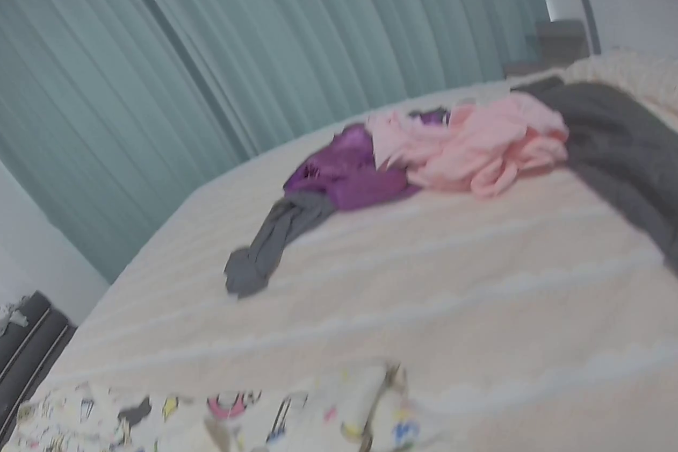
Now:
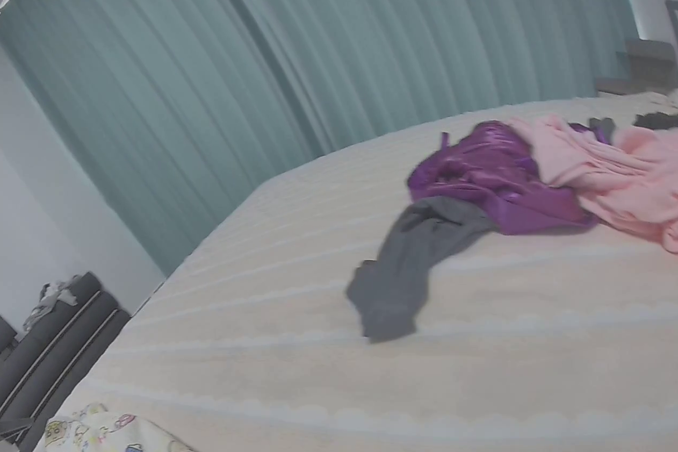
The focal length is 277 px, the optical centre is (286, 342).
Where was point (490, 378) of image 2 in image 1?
[302, 305]
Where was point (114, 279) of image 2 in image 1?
[62, 296]
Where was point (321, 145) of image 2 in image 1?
[246, 150]
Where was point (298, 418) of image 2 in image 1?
[190, 353]
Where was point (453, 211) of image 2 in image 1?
[307, 201]
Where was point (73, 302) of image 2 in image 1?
[24, 323]
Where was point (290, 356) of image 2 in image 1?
[191, 319]
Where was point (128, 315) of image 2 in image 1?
[76, 327]
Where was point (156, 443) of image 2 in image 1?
[101, 392]
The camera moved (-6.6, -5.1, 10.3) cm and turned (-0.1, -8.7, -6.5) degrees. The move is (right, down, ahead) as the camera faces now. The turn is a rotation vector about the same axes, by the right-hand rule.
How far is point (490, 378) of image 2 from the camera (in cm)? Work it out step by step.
Match in image 1: (302, 305)
Lens distortion: too large to triangulate
Estimated depth ≈ 14.2 cm
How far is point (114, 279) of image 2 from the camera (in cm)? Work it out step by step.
Match in image 1: (62, 296)
Lens distortion: too large to triangulate
Estimated depth ≈ 181.9 cm
